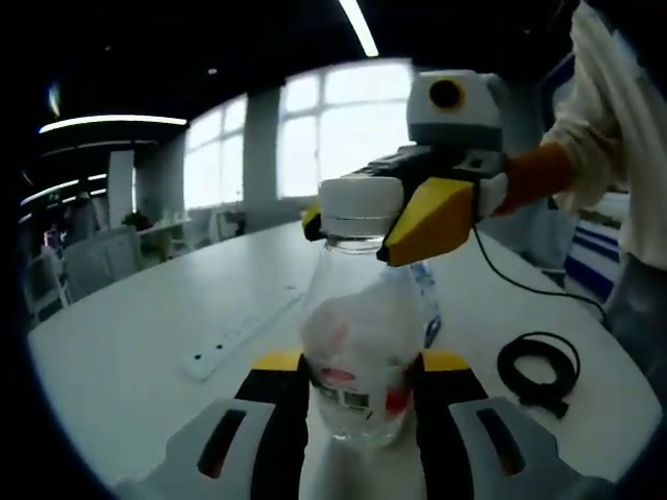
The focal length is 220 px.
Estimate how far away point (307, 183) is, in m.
2.532
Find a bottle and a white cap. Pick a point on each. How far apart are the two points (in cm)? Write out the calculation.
Bottle: pixel (362, 330), depth ≈ 7.8 cm
White cap: pixel (360, 205), depth ≈ 6.9 cm
Difference in the image plane ≈ 4.3 cm
Depth difference = 7.8 - 6.9 = 0.9 cm
Total distance = √(difference in the image plane² + depth difference²) = √(4.3² + 0.9²) = 4.4 cm
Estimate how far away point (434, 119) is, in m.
0.133
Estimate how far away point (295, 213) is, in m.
2.641
